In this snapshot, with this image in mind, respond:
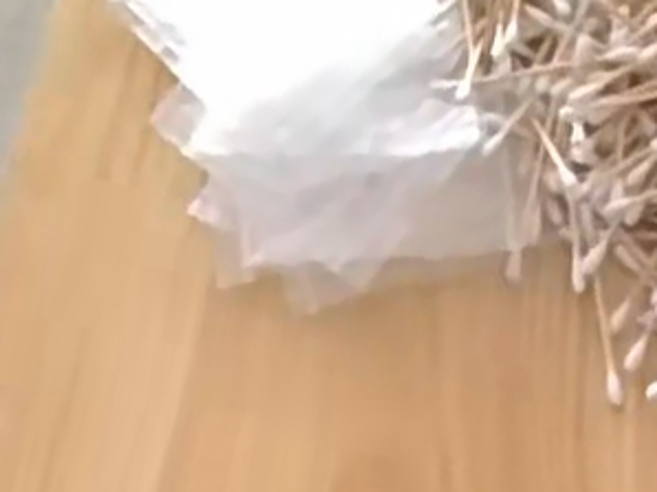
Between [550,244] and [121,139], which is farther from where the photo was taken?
[121,139]

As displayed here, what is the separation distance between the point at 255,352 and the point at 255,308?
15 mm

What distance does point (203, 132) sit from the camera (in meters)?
0.490

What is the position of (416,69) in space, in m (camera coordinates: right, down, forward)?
(0.032, -0.062, 0.479)

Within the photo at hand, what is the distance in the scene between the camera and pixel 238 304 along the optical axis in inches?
18.23

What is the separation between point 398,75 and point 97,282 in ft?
0.412

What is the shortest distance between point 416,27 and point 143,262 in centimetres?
12.7

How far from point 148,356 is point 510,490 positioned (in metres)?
0.129

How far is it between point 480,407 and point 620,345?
5.0cm

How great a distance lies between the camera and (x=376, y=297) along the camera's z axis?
17.87 inches

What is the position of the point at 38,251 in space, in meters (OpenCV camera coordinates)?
(-0.100, 0.002, 0.499)

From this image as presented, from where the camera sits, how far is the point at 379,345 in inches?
17.70

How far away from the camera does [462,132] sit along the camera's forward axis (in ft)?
1.509

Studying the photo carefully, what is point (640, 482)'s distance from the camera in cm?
41.3

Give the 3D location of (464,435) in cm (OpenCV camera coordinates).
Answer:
(4.4, 6.1, 43.4)

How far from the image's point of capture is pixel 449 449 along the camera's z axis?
433 millimetres

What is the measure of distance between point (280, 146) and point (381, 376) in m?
0.089

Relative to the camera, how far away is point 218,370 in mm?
456

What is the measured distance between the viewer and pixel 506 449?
16.90 inches
